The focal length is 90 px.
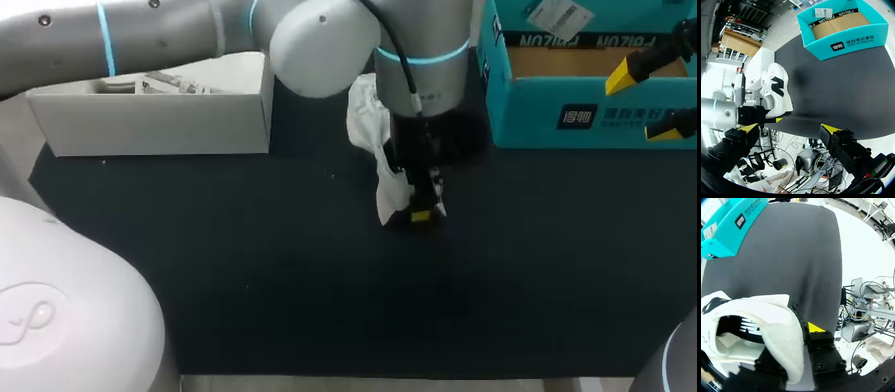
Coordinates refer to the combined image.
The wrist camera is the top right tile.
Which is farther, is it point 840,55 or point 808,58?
point 808,58

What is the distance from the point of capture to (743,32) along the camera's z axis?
2.056 m

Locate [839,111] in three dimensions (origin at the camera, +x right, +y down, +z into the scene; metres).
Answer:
(0.192, 0.066, 0.359)

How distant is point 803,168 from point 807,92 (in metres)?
1.154

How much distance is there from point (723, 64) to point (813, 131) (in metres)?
5.691

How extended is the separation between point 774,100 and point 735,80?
1.777 meters

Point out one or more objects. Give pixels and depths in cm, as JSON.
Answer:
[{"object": "shoe", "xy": [775, 94], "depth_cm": 35.0}]

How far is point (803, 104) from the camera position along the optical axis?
1.603 ft

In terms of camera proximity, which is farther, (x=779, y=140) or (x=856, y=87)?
(x=779, y=140)

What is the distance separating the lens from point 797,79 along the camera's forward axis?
52.4 centimetres

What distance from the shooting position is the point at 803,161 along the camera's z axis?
0.941 metres

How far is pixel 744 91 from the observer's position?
1.530 meters

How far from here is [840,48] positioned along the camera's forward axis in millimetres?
297

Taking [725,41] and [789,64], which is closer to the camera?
[789,64]

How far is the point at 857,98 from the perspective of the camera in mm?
306

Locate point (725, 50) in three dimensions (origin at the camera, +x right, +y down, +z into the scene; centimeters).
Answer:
(-360.5, -238.6, 264.9)

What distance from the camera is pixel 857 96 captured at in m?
0.306

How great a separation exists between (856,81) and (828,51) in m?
0.184
